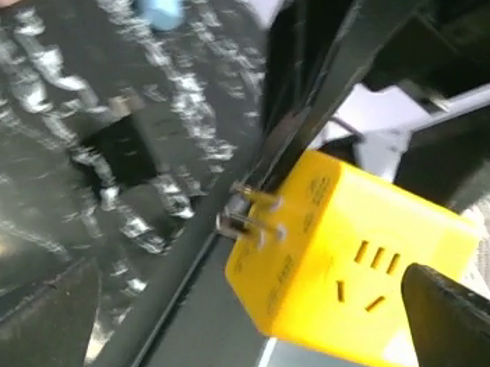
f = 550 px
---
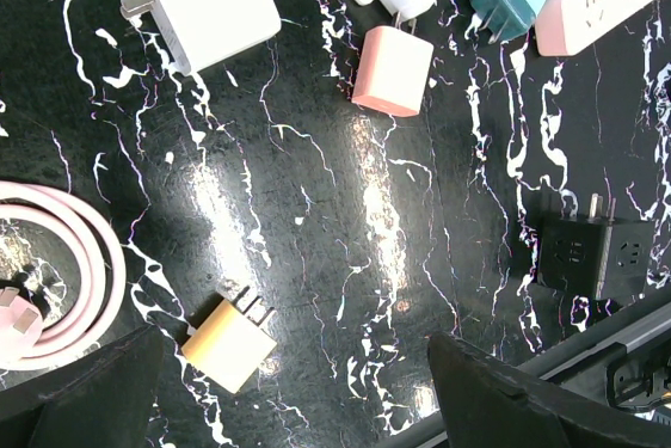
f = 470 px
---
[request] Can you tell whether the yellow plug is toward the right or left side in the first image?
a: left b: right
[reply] b
